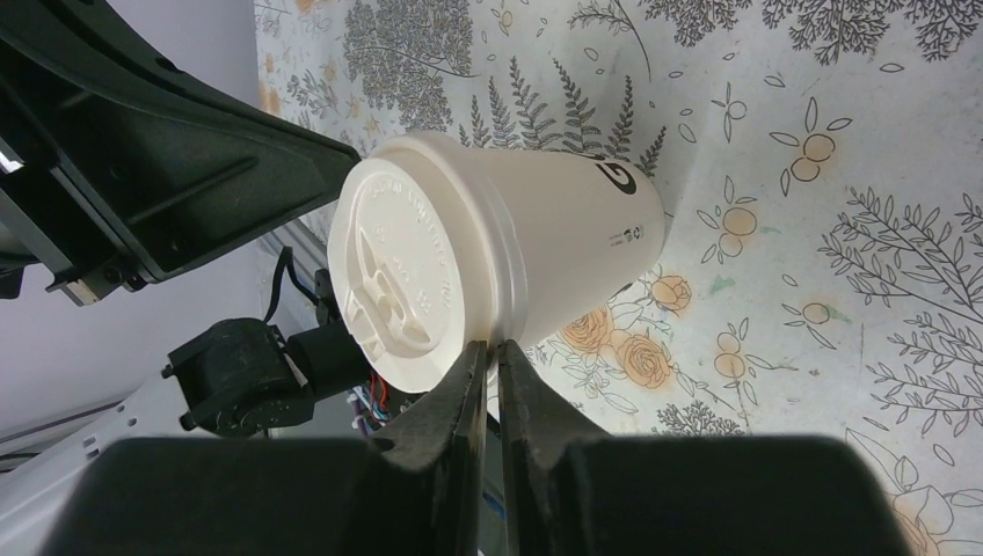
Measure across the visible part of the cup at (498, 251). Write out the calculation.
Real size ≈ 7.2 cm
Edges: (448, 138), (538, 341)
Apparent size = √((538 − 448)² + (341 − 138)²) = 222 px
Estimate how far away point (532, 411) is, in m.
0.091
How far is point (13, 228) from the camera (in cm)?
15.9
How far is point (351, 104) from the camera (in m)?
0.396
